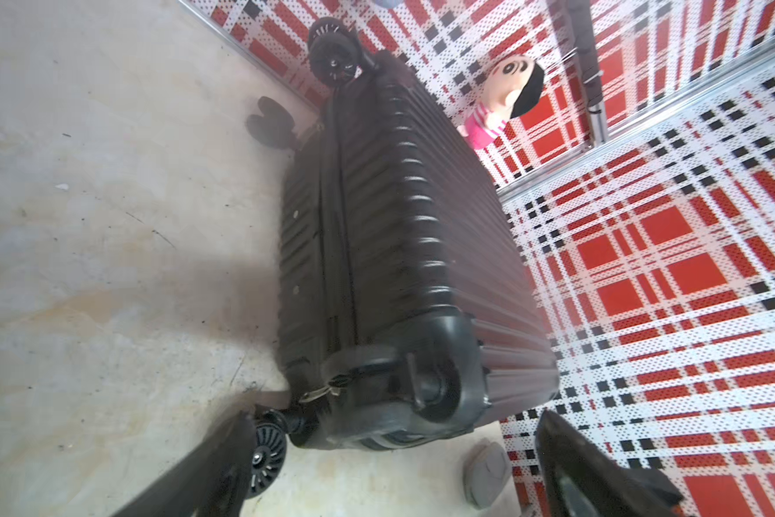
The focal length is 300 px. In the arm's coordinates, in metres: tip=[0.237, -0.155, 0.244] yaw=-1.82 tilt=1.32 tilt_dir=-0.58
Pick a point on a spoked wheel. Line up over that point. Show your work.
Spoked wheel: pixel (271, 450)
Spot straight below the gripper: (138, 479)
Error right in the picture: about 0.071 m
Error up in the picture: about 0.020 m
Picture right, in the arm's axes = (cos(yaw), sin(yaw)) = (cos(-1.82), sin(-1.82)) = (-0.247, -0.969)
Picture up, in the arm's axes = (-sin(yaw), cos(yaw)) = (0.969, -0.247)
Move = error right * picture right + error up * picture up = 0.071 * (-0.247, -0.969) + 0.020 * (0.969, -0.247) = (0.002, -0.074) m
Goal = tip + move = (0.237, -0.155) + (0.002, -0.074) = (0.239, -0.229) m
Distance to move = sqrt(0.002^2 + (-0.074)^2) = 0.074 m
Lined up before moving (within 0.02 m)? 0.074 >= 0.02, so no
